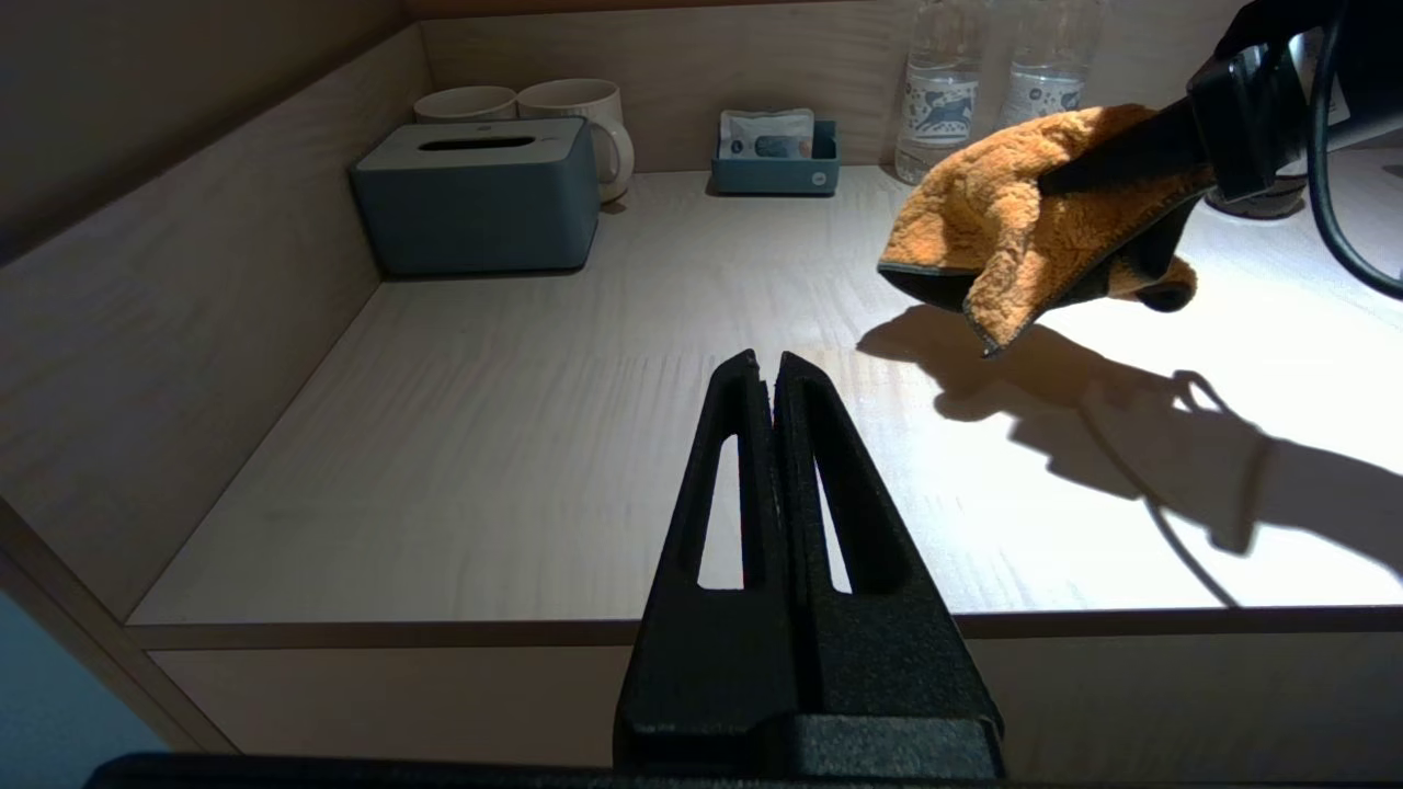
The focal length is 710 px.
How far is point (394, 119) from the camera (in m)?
0.588
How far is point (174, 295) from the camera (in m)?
0.353
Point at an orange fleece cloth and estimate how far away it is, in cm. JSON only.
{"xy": [1005, 250], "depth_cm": 36.5}
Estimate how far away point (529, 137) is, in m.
0.553
